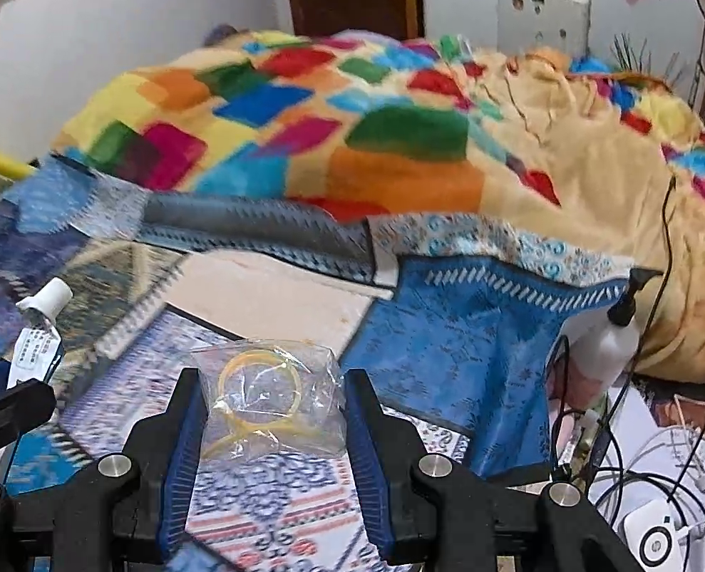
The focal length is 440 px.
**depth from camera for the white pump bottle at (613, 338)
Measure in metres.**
Roughly 0.362 metres from the viewpoint.

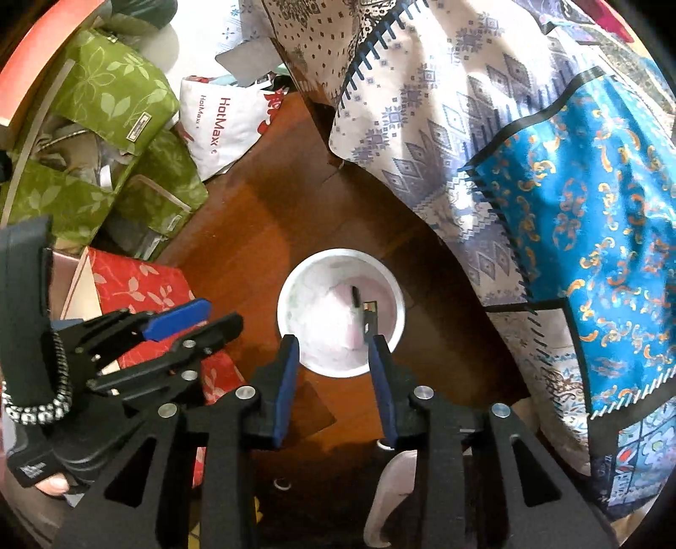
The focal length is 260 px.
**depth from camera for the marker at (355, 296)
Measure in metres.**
Roughly 0.527 metres from the viewpoint.

